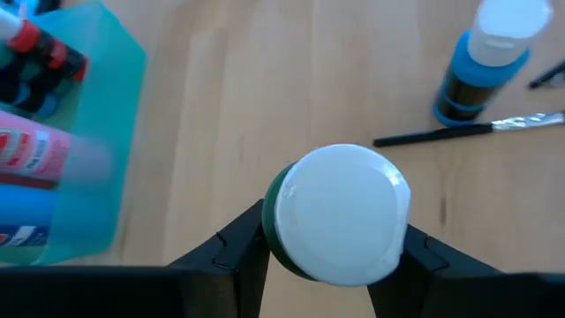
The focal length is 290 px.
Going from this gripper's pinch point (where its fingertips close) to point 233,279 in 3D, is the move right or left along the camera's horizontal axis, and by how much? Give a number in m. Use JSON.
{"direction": "left", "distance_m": 0.020}

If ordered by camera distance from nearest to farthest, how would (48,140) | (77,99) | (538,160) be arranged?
(538,160) < (48,140) < (77,99)

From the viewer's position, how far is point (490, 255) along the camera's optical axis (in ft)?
0.618

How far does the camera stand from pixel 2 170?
22.9cm

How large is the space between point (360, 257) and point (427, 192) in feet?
0.596

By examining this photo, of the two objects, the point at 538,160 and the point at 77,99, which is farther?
the point at 77,99

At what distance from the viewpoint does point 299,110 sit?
258 millimetres

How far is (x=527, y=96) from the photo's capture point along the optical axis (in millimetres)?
205

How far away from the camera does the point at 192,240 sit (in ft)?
0.850

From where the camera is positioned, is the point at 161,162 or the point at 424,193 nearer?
the point at 424,193

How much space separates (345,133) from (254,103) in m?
0.093

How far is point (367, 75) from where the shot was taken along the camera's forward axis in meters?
0.247

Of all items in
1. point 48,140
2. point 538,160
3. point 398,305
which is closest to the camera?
point 398,305

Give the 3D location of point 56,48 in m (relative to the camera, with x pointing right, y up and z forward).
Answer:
(-0.257, 0.128, 0.318)

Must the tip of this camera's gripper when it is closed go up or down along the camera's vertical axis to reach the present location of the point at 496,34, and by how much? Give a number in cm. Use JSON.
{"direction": "up", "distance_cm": 7.6}

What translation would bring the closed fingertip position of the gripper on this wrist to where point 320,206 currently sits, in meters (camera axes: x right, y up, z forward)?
(-0.004, 0.011, -0.056)

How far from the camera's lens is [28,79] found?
1.081 feet

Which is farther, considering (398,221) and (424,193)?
(424,193)

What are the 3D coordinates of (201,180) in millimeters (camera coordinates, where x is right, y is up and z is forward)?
(-79, -18, 272)

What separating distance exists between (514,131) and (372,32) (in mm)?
138

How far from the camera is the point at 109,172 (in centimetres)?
28.2

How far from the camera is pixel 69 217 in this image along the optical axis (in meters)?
0.239

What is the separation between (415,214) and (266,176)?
12.3 centimetres

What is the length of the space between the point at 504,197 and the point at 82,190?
336 millimetres

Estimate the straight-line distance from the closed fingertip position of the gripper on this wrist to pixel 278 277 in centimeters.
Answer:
13.9

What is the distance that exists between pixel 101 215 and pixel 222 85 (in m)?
0.173

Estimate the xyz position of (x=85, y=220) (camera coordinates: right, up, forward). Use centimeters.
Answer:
(-18.0, -5.3, 25.5)
